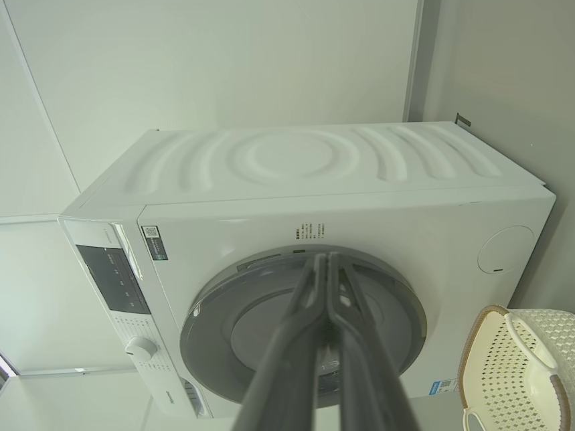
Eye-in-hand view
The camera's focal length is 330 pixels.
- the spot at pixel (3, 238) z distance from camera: 123 cm
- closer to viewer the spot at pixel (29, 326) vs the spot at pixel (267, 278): the spot at pixel (267, 278)
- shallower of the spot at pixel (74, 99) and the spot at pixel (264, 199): the spot at pixel (264, 199)
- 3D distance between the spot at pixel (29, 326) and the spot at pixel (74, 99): 99 cm
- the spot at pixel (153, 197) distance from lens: 54 cm
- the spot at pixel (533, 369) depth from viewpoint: 58 cm
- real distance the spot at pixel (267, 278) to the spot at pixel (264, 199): 12 cm
